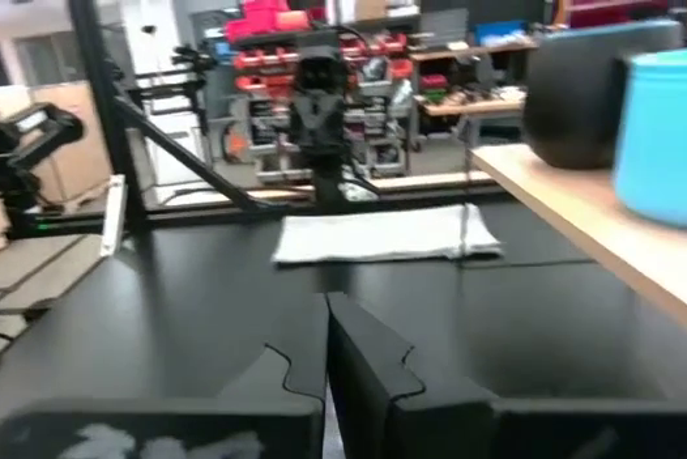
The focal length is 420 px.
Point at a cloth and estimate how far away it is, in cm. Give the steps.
Location: (404, 234)
Endpoints: (279, 244), (487, 229)
Apparent span = sqrt((487 - 279)^2 + (244 - 229)^2) = 209 px
Actual span: about 29.7 cm
Depth = focal length * actual span / apparent span = 420 * 29.7 / 209 = 59.7 cm
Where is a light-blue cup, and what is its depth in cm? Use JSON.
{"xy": [656, 168], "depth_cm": 23.7}
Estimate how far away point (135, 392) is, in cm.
38.9
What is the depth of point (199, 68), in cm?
340.3
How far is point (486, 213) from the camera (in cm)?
66.4
